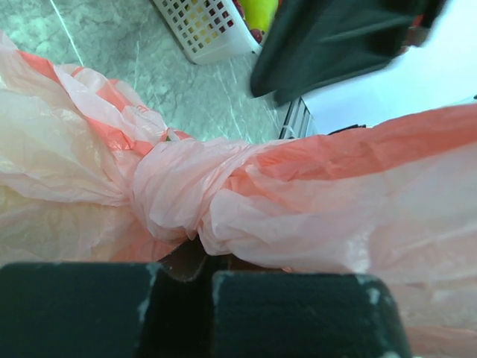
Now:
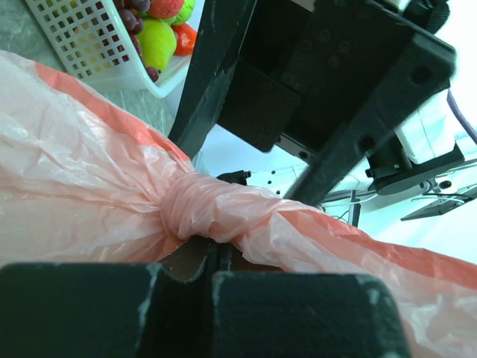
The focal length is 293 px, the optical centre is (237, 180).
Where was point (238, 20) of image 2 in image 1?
moved
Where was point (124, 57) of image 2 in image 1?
[229, 23]
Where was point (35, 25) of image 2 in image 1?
[156, 13]
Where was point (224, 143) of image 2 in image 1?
[336, 103]
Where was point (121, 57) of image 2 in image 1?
[227, 23]
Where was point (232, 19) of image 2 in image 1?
moved
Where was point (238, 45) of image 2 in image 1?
out of view
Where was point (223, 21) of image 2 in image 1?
moved
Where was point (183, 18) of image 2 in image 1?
out of view
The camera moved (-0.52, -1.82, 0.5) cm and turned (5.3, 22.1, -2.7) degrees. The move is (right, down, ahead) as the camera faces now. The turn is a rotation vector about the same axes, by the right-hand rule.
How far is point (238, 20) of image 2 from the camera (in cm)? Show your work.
Same point in image 1: it moved, so can't triangulate
Estimated depth ≈ 12.5 cm
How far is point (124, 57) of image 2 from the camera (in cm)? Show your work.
Same point in image 1: (229, 23)
Lens distortion: small
Without the rotation = (229, 23) rotated by (-5.3, -22.1, 2.7) degrees = (119, 42)
Disparity in y = 42 - 57 = -15 px
Pixels from centre = 42 - 180 = -138 px
Depth = (focal length · move down - pixels from centre · move ahead) / disparity = (293 · (-1.82) - (-138) · 0.5) / (-15) = (-533.26 - (-69)) / (-15) = -464.26 / (-15) = 31.0 cm
